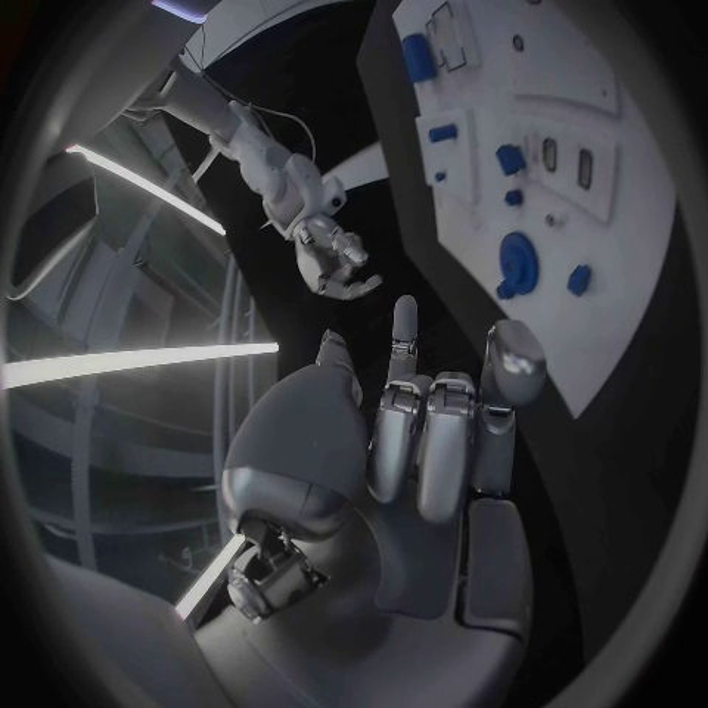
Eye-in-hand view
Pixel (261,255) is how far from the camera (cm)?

111.8 cm

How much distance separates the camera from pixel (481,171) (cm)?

17.9 cm

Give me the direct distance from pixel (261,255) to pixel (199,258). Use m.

2.038 m

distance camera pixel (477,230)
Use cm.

24.2 cm

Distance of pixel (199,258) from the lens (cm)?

220.7 cm

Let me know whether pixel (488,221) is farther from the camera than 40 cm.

No

